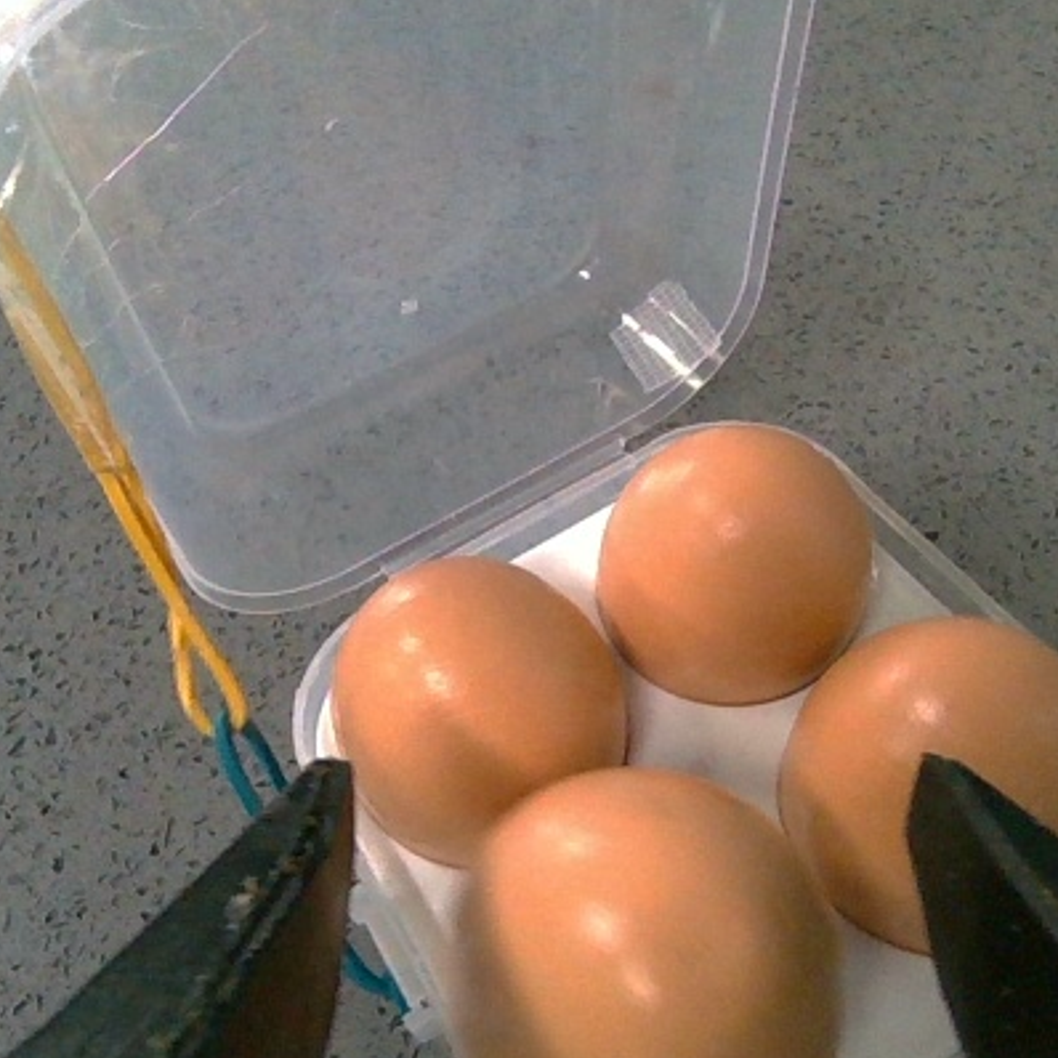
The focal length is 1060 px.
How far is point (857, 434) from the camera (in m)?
0.227
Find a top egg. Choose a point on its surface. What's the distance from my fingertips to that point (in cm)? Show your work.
Where the fingertips would meet: pixel (612, 790), depth ≈ 10.0 cm
Top egg: pixel (735, 564), depth ≈ 14.6 cm
Forward = object depth - fingertip depth = 14.6 - 10.0 = 4.6 cm
Right of the fingertips ≈ 2.0 cm
Down from the fingertips ≈ -2.1 cm
Total distance = sqrt(forward^2 + right^2 + down^2) = sqrt(4.6^2 + 2.0^2 + (-2.1)^2) = 5.4 cm
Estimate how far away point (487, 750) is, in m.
0.131
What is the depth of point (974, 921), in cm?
8.8
